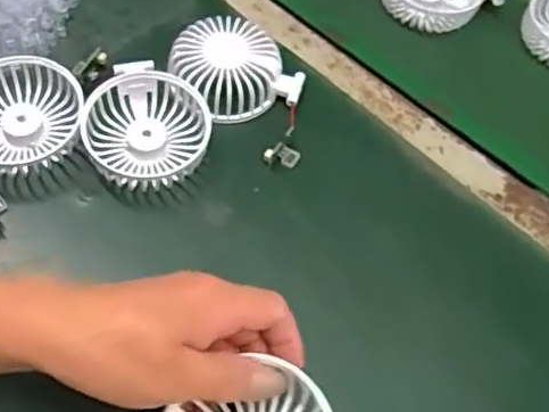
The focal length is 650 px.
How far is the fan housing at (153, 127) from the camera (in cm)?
47.2
